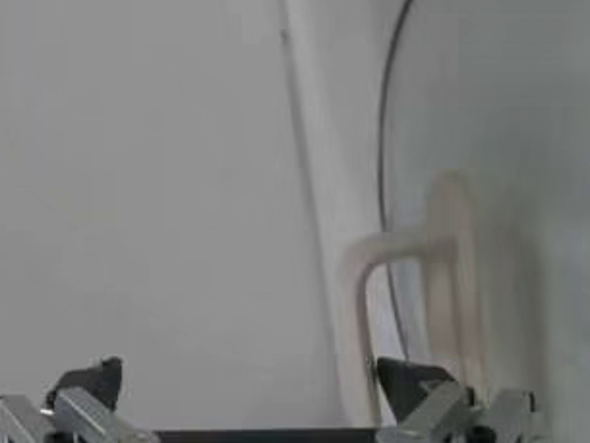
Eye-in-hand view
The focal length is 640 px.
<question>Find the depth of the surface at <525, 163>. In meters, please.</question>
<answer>0.234 m.</answer>
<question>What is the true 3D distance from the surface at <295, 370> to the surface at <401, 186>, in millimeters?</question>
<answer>318 mm.</answer>
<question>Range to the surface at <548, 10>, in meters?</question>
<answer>0.205 m.</answer>
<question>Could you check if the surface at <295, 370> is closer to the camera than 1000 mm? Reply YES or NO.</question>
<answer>YES.</answer>
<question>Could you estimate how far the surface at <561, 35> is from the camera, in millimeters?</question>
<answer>202 mm.</answer>
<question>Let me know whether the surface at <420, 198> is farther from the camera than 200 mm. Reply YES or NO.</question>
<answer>YES.</answer>
